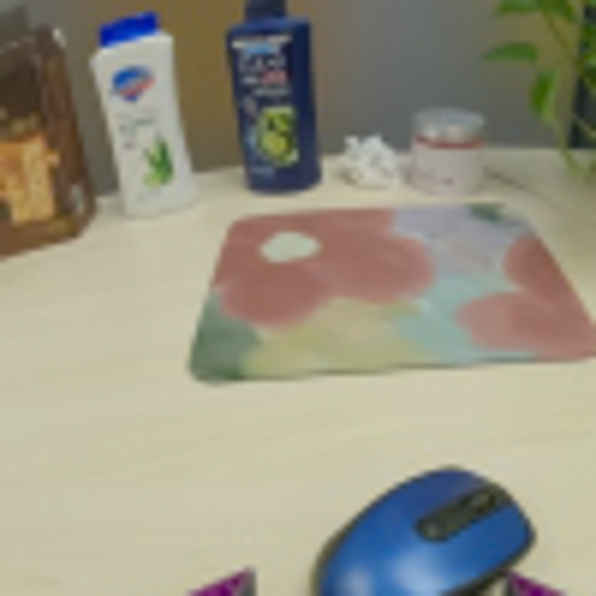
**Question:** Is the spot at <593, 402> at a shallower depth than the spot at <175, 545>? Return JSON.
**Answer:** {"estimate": false}

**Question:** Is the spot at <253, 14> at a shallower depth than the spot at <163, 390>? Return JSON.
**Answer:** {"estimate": false}

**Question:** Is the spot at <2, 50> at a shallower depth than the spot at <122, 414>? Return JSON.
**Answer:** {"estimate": false}

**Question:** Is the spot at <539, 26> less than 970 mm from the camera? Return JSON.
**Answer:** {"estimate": true}

